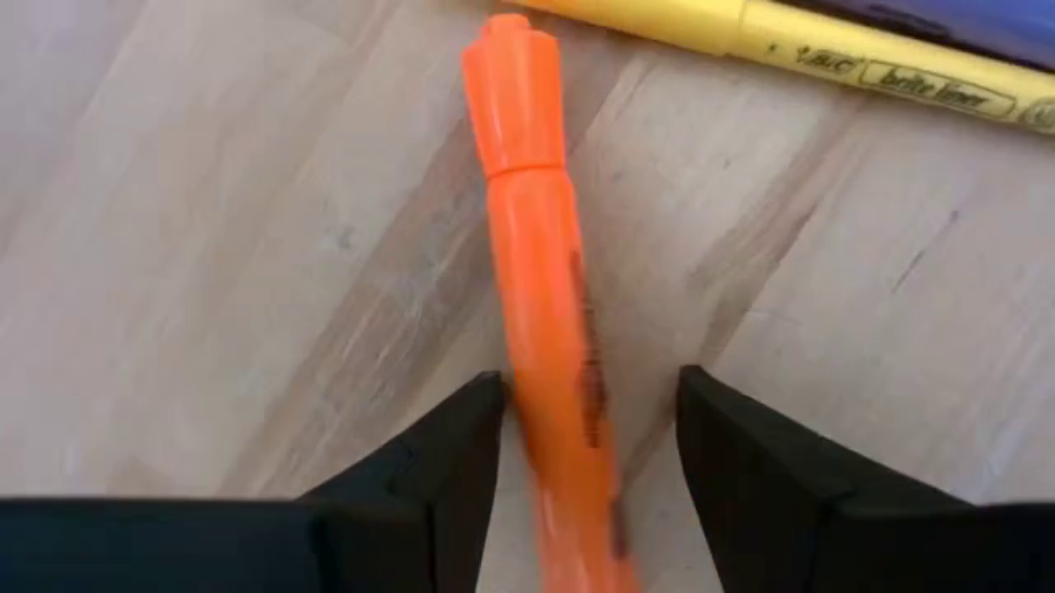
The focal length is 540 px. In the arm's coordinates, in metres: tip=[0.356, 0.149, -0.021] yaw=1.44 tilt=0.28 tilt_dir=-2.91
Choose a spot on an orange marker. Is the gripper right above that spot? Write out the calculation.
Orange marker: at (553, 313)
Going straight down, the gripper lands at: (581, 388)
Error right in the image ≈ -0.005 m
Error up in the image ≈ 0.017 m
Image right, in the arm's axes = (cos(yaw), sin(yaw)) = (cos(1.44), sin(1.44)) = (0.130, 0.991)
Image up, in the arm's axes = (-sin(yaw), cos(yaw)) = (-0.991, 0.130)
Move = error right × image right + error up × image up = -0.005 × (0.130, 0.991) + 0.017 × (-0.991, 0.130) = (-0.017, -0.003) m
New position = tip + move = (0.356, 0.149) + (-0.017, -0.003) = (0.339, 0.146) m
Length of the move = √((-0.017)² + (-0.003)²) = 0.017 m
Lined up (within 0.02 m)? 0.017 < 0.02, so yes
